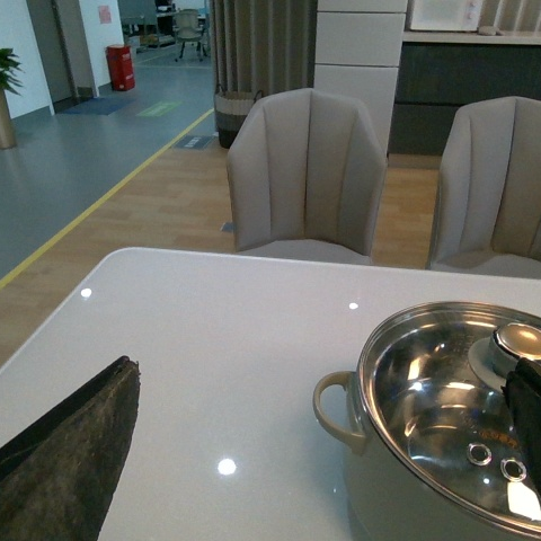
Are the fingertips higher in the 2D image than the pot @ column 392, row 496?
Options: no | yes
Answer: yes
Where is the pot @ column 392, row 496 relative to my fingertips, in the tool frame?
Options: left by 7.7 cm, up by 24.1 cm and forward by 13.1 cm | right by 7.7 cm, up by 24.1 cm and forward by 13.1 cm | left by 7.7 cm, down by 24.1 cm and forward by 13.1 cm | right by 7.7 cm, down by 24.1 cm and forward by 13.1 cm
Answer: right by 7.7 cm, down by 24.1 cm and forward by 13.1 cm
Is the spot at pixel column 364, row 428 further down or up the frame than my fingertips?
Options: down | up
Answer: down
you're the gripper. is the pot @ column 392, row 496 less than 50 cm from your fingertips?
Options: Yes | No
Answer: Yes
